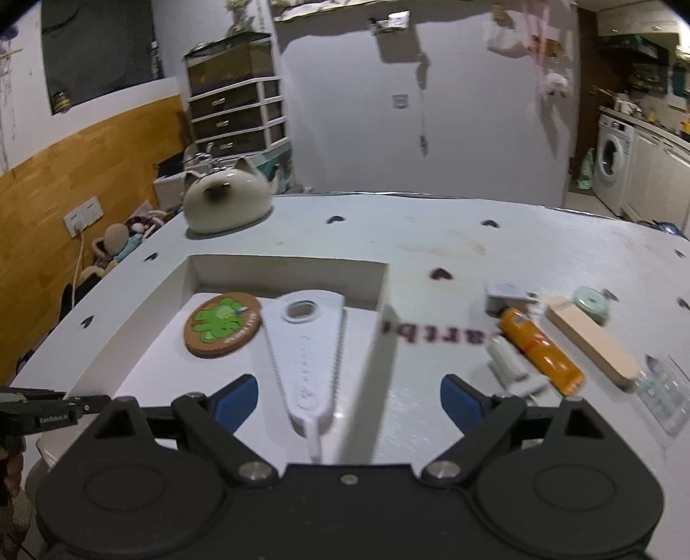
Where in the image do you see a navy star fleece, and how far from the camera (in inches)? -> I'd need a view that shows the navy star fleece, and this one doesn't.
Is an orange tube in the frame? -> Yes
Locate the pale wooden block with one point. -> column 589, row 340
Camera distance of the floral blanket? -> I don't see any floral blanket in this image.
